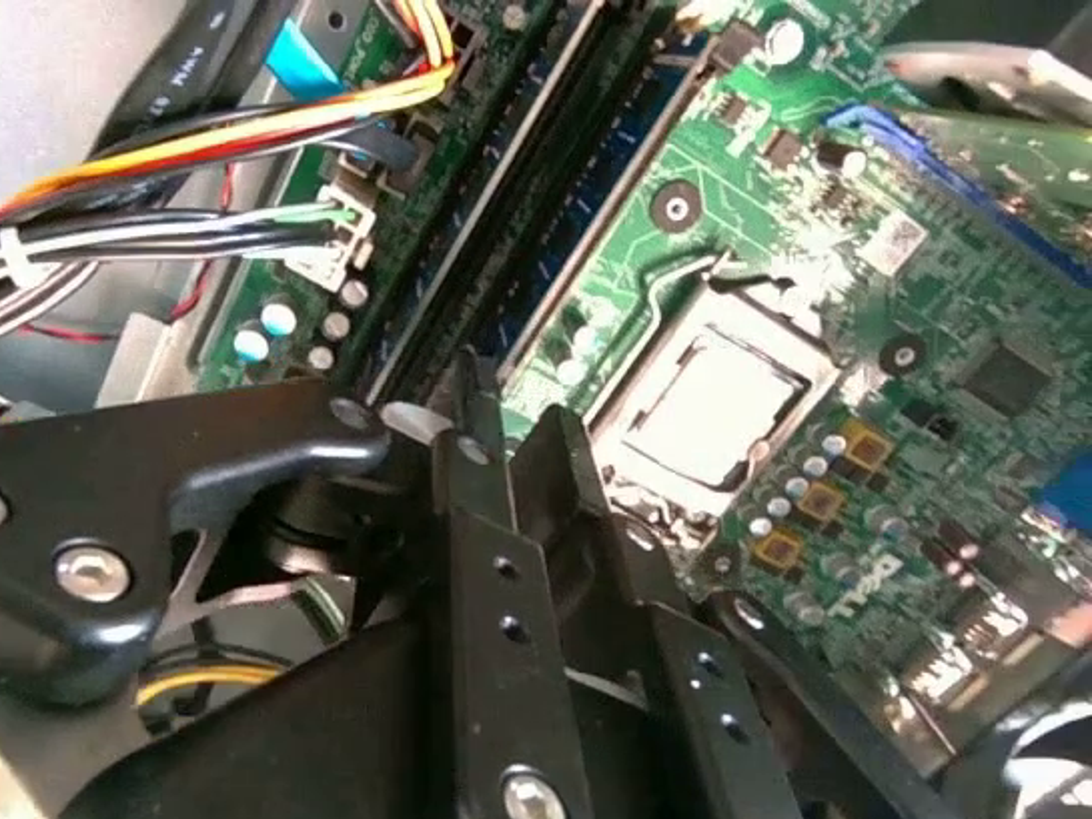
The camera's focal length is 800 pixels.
- the processor socket camera depth: 7.9 inches
- the processor socket breadth: 2.2 inches
